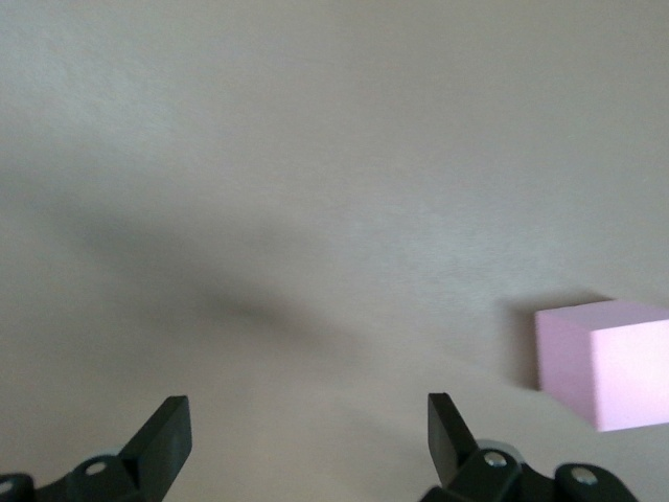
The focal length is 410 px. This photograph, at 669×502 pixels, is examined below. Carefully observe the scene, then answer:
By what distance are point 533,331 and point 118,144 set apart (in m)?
0.31

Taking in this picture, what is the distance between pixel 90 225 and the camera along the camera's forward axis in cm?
26.9

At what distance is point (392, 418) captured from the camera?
0.28 metres

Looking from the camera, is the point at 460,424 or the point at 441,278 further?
the point at 441,278

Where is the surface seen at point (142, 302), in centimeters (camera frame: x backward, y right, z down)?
(-27.2, -13.1, 3.4)

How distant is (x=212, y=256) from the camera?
27.3cm

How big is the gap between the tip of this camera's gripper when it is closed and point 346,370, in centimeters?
11.9

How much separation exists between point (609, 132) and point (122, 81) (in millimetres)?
338

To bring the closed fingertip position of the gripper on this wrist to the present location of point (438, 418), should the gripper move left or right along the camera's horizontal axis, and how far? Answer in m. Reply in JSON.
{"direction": "right", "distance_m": 0.044}

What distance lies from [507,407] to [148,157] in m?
0.30

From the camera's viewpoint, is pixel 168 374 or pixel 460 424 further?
pixel 168 374

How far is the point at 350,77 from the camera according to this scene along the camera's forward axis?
0.27 metres

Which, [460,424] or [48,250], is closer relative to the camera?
[460,424]

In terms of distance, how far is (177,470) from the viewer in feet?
0.45

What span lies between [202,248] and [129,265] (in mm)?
50

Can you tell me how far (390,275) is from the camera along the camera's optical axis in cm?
27.9

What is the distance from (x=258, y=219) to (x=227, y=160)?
0.04 metres

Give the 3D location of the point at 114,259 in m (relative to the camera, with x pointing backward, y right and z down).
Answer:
(-0.270, -0.149, 0.005)

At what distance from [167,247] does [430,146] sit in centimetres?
19.1

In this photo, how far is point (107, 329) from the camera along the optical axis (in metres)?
0.27

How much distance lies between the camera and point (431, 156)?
0.28 meters

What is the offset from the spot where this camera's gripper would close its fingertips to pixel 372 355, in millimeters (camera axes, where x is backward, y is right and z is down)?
(-116, 36, 11)

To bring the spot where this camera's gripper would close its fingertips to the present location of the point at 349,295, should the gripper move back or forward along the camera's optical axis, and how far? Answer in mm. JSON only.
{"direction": "forward", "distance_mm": 114}

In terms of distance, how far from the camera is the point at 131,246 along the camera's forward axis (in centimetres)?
27.0

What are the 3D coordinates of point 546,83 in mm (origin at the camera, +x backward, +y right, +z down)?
(-280, 146, -119)
